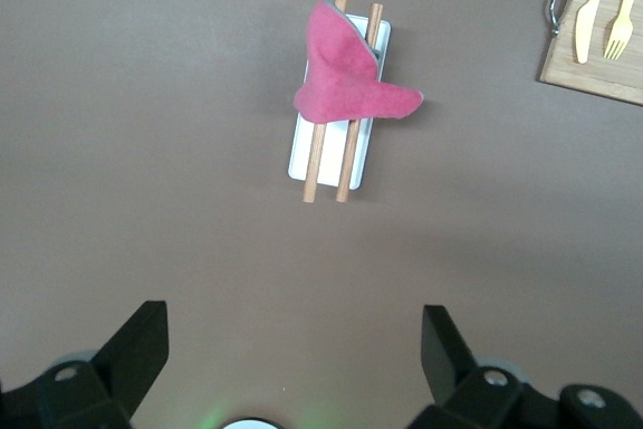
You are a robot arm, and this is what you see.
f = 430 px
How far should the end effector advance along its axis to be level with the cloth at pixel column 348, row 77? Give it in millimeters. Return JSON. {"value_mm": 340}
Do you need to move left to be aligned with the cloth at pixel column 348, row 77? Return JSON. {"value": false}
